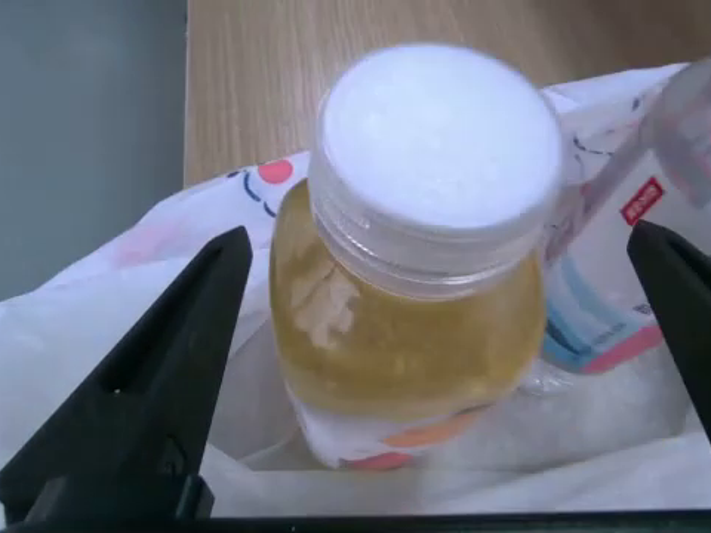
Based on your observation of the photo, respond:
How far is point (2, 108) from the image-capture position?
1211 millimetres

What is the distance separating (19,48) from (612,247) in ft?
5.221

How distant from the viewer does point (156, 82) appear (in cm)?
126.1

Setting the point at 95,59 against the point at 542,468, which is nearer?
the point at 542,468

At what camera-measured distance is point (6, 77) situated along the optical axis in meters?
1.255

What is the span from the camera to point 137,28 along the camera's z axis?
53.12 inches

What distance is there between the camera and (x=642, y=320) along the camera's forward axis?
0.147 meters

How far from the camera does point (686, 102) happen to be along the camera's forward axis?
0.386 feet

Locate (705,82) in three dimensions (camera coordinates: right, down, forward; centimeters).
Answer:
(8.9, -4.7, 11.4)

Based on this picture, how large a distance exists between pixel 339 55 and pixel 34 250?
0.963m

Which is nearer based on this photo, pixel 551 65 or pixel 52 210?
pixel 551 65

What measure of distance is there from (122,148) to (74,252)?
27.3 centimetres

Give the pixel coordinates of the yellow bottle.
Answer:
(416, 310)

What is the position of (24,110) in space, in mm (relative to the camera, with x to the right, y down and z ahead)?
(-783, -373, 1210)

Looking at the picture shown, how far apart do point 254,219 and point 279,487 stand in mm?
111

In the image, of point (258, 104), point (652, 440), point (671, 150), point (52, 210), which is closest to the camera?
point (671, 150)

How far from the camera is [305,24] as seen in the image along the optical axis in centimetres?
35.0

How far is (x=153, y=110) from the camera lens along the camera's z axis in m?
1.218
